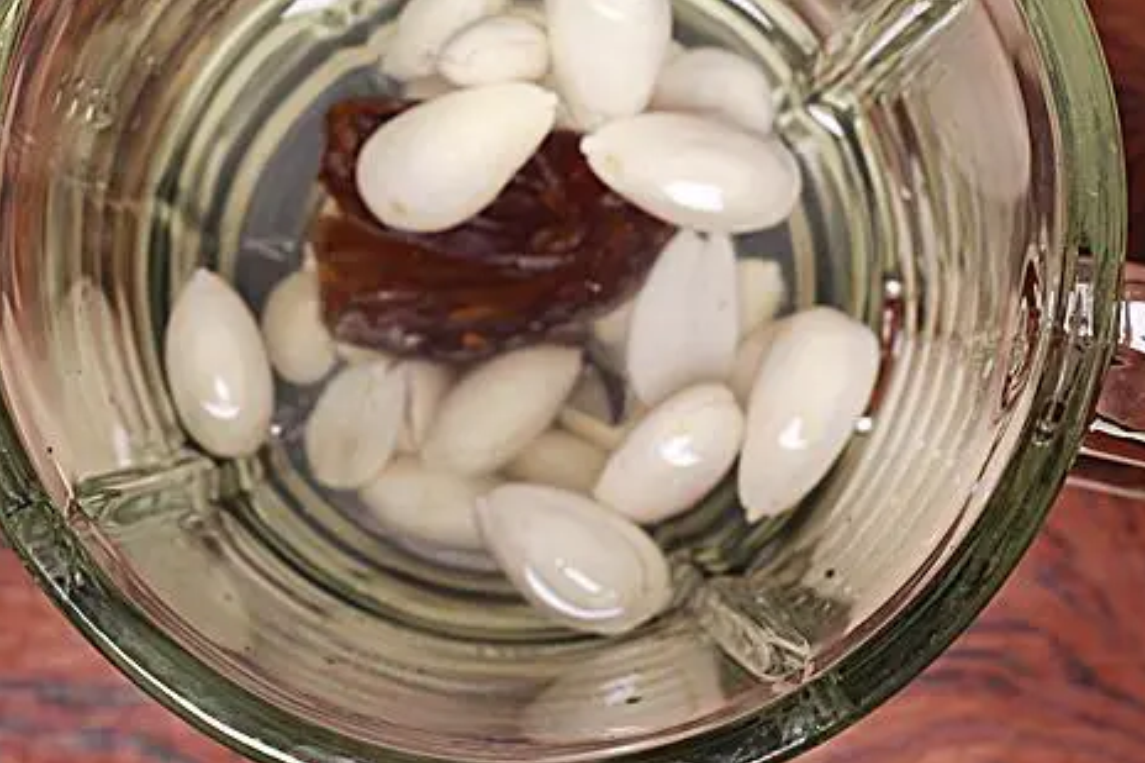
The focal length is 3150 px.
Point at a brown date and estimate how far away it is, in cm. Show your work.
Position in the image: (477, 258)
Edge pixels: (314, 250), (655, 255)
Size in pixels = sqrt((655 - 314)**2 + (255 - 250)**2) = 341 px
Real size ~ 3.6 cm
Depth = focal length * real size / size in pixels = 3150 * 3.6 / 341 = 33.3 cm
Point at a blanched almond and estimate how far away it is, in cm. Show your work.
Position in the image: (697, 171)
Edge pixels: (583, 144), (798, 196)
Size in pixels = sqrt((798 - 583)**2 + (196 - 144)**2) = 221 px
Real size ~ 2.3 cm
Depth = focal length * real size / size in pixels = 3150 * 2.3 / 221 = 32.8 cm
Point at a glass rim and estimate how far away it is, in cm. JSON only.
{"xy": [1054, 361], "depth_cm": 30.3}
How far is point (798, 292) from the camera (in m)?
0.342
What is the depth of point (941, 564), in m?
0.305
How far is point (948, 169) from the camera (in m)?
0.332
